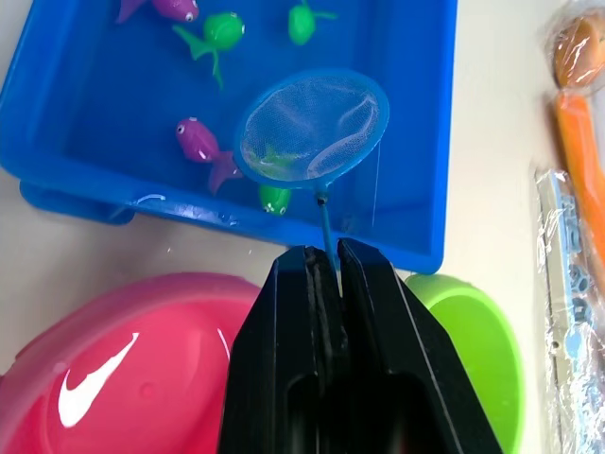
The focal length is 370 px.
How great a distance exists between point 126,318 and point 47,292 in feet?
0.209

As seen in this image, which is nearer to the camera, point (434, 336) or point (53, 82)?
point (434, 336)

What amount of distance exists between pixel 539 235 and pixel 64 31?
428mm

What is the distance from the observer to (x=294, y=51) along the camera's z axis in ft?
0.766

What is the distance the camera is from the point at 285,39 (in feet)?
0.756

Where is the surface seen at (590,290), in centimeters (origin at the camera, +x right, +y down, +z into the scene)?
(29.9, 7.0, 37.6)

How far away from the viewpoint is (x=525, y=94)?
0.414 m

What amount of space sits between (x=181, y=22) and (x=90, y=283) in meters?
0.140

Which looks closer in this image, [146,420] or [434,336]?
[434,336]

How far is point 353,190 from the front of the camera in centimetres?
24.4

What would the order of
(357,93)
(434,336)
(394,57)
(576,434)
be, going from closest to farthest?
(434,336) < (357,93) < (394,57) < (576,434)

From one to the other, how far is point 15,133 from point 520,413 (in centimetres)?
26.0

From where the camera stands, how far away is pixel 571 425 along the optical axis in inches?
13.64

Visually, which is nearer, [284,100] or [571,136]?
[284,100]

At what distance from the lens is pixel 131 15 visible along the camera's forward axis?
0.184 metres

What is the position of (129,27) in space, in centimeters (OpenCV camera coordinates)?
(-8.6, -9.8, 18.3)

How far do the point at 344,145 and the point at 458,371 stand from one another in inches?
4.72

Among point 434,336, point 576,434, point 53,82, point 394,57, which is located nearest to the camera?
point 434,336

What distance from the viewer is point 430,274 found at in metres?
0.188

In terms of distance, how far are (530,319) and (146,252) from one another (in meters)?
0.357

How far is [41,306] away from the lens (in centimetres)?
16.1

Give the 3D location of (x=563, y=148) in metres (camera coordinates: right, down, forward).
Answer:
(0.316, -0.090, 0.438)

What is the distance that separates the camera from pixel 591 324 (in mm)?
368
